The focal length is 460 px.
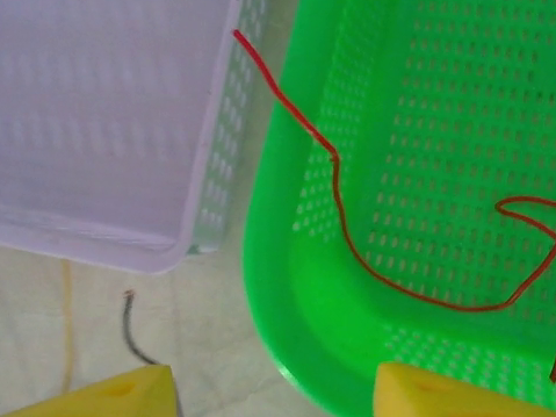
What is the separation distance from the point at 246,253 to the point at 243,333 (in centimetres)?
10.9

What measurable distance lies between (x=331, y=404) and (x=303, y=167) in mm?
90

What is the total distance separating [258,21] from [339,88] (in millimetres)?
84

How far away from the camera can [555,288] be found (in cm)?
24.2

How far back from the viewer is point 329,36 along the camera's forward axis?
0.615 ft

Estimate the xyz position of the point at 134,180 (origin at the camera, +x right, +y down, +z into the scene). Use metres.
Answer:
(-0.092, -0.018, 0.291)

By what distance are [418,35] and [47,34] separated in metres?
0.249

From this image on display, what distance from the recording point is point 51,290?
29.1 cm

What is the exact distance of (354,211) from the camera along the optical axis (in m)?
0.260

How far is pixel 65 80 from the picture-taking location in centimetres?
30.8

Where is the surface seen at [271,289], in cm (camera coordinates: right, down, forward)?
(-0.3, 3.1, 17.3)

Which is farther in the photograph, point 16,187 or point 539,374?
point 16,187

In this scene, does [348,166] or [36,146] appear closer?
[348,166]

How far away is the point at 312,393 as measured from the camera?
0.542ft

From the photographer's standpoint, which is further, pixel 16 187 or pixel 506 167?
pixel 16 187

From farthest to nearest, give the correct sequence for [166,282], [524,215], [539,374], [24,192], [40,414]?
[24,192]
[166,282]
[524,215]
[539,374]
[40,414]

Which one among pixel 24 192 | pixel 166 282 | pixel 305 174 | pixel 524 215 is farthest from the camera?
pixel 24 192

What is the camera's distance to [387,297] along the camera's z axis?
252 millimetres

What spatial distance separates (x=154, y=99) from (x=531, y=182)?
0.752ft

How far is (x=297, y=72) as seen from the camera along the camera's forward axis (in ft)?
0.590

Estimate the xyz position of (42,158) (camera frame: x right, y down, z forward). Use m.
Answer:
(-0.159, -0.034, 0.304)

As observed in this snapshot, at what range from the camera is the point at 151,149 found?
291mm

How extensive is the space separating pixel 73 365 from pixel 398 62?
271mm
